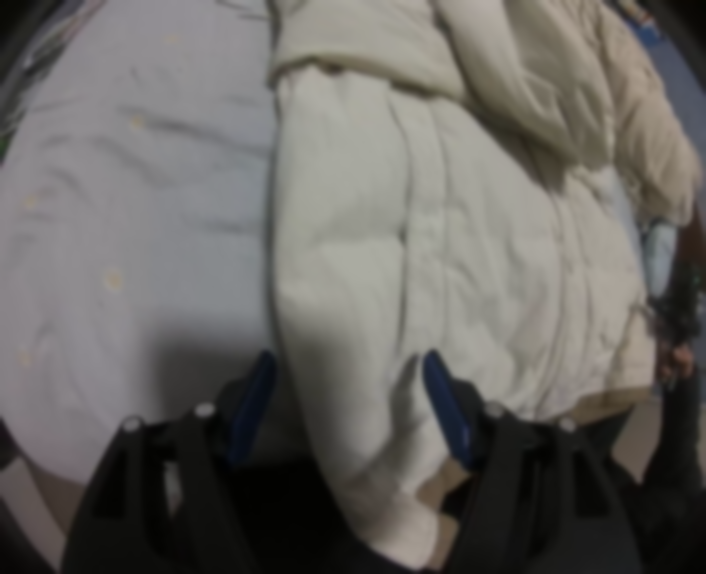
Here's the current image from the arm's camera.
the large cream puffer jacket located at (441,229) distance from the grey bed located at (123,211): 191 millimetres
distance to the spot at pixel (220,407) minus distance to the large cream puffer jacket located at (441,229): -66 millimetres
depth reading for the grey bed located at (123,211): 117 millimetres
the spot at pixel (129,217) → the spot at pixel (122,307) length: 53 millimetres
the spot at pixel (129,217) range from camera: 118 millimetres
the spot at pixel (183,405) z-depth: 125 millimetres
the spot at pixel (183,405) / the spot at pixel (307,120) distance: 172 millimetres
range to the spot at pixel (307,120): 120 millimetres
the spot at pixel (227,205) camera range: 139 millimetres
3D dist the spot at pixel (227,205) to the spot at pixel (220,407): 111 millimetres
